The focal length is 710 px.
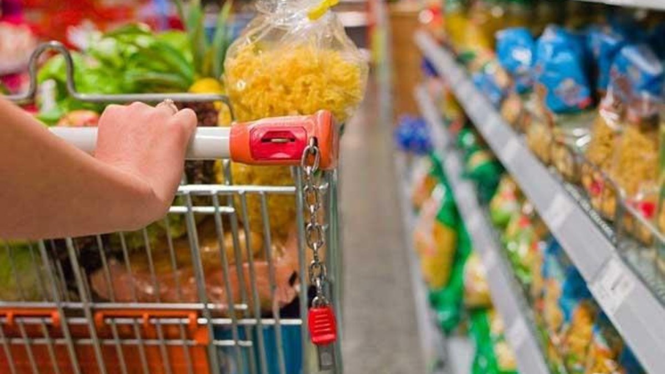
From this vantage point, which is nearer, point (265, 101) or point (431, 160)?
point (265, 101)

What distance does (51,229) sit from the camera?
0.53 meters

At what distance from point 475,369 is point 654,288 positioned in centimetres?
90

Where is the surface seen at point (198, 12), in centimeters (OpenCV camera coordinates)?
(-21, -28, 113)

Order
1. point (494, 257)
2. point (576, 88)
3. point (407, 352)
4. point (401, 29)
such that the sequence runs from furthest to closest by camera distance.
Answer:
point (401, 29) → point (407, 352) → point (494, 257) → point (576, 88)

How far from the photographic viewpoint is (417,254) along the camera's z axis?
2.80 m

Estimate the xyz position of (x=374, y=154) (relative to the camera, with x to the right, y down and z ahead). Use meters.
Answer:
(0.27, -0.21, 4.64)

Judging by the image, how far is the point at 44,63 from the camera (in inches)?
52.5

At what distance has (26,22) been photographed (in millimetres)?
2576

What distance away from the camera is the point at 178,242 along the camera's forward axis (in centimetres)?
96

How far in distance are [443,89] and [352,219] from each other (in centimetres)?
83

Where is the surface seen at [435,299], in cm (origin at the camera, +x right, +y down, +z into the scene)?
(33, 36, 228)

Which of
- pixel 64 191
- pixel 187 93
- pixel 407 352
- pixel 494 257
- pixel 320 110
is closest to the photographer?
pixel 64 191

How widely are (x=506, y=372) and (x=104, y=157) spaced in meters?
1.14

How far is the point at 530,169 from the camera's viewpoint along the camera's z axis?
1.32 meters

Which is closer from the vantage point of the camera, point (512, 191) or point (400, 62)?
point (512, 191)

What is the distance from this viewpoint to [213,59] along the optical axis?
108cm

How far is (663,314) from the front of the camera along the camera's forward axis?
0.76 meters

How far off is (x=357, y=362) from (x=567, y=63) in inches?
45.9

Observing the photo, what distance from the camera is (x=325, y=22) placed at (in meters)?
0.85

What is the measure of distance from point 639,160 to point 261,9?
1.98 feet

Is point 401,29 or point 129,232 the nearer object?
point 129,232

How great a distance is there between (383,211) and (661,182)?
8.29ft
